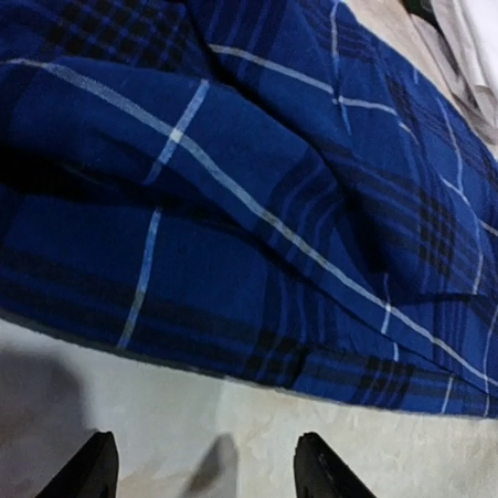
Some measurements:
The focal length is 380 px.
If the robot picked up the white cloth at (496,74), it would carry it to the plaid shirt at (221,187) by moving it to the left in the frame.
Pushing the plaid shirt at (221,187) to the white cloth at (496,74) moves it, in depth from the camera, farther
